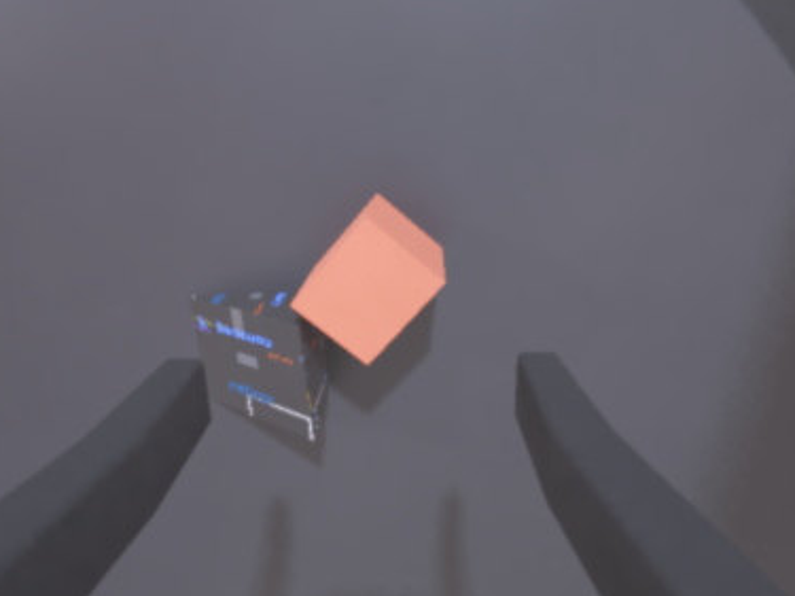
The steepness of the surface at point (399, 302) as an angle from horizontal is 0 deg.
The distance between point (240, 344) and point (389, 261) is 0.08 meters.
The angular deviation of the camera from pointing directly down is 21 deg.
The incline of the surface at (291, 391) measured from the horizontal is 32 deg.
